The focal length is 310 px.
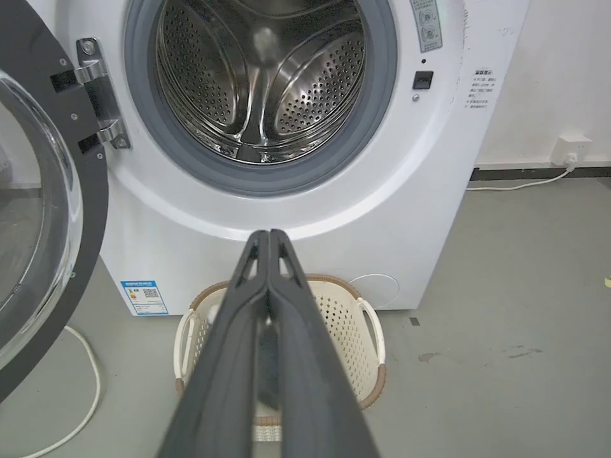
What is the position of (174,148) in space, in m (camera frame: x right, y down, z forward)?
(-0.189, -0.115, 0.429)

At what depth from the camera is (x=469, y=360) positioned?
62.5cm

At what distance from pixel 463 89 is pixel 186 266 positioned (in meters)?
0.500

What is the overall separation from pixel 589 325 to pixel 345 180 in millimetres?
643

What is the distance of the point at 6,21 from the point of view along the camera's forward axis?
0.237 m

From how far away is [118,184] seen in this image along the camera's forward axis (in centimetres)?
44.0

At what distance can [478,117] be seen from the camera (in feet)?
1.361

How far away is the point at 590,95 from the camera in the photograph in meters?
0.971

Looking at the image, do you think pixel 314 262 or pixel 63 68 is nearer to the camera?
pixel 63 68

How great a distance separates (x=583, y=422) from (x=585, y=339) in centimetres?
18.9

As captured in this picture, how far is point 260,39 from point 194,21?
14.4cm

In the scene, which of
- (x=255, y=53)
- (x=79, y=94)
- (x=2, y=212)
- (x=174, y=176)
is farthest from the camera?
(x=255, y=53)

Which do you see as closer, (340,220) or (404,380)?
(340,220)

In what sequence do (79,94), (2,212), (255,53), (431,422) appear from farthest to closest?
(255,53)
(431,422)
(79,94)
(2,212)

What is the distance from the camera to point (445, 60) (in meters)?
0.384

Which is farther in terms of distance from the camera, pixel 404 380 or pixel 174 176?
pixel 404 380

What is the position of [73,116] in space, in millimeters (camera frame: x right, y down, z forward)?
(-264, -128, 325)

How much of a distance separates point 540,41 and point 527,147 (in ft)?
1.087

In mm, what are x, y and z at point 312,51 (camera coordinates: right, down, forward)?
(16, -401, 694)

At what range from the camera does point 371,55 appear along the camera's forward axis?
14.94 inches

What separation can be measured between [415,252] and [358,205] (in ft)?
0.483

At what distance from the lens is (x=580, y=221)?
966mm

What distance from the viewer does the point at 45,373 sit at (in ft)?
1.853
